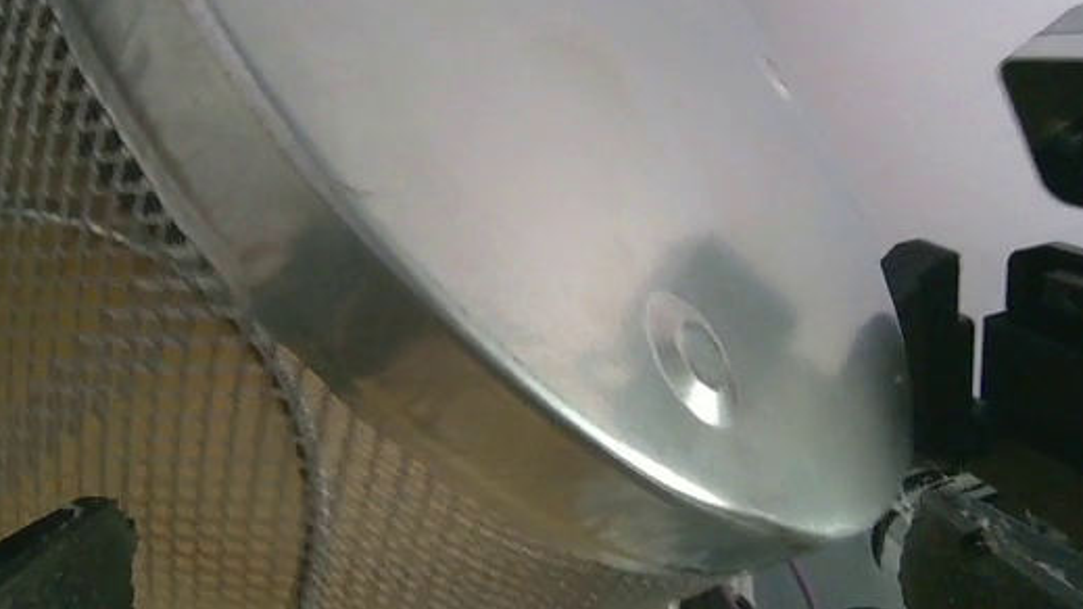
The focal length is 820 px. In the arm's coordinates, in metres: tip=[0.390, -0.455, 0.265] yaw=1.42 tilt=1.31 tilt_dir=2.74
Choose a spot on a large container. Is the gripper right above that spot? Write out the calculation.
Large container: pixel (343, 199)
Spot straight below the gripper: (516, 544)
Gap right in the image ≈ -0.038 m
Gap up in the image ≈ 0.018 m
Image right, in the arm's axes = (cos(yaw), sin(yaw)) = (cos(1.42), sin(1.42)) = (0.150, 0.989)
Image up, in the arm's axes = (-sin(yaw), cos(yaw)) = (-0.989, 0.150)
Move = gap right × image right + gap up × image up = -0.038 × (0.150, 0.989) + 0.018 × (-0.989, 0.150) = (-0.024, -0.035) m
Target = tip + move = (0.390, -0.455) + (-0.024, -0.035) = (0.366, -0.490) m
Length of the move = √((-0.024)² + (-0.035)²) = 0.042 m
Lined up (within 0.02 m)? 0.042 ≥ 0.02, so no
